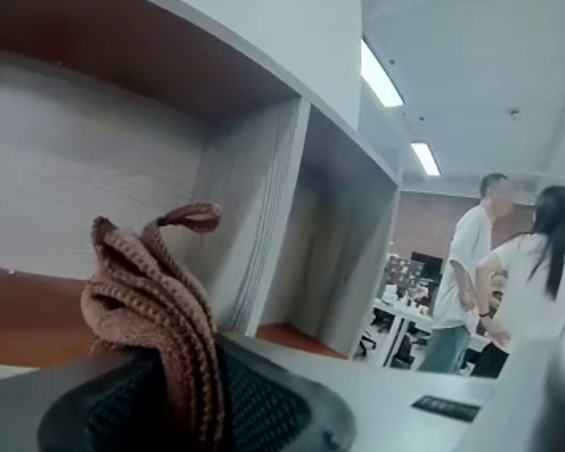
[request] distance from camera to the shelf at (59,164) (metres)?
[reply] 0.148 m
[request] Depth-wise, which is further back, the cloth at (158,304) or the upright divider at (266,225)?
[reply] the upright divider
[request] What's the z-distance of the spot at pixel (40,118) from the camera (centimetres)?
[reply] 12.6 cm
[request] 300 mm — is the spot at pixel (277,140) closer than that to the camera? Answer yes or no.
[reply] yes
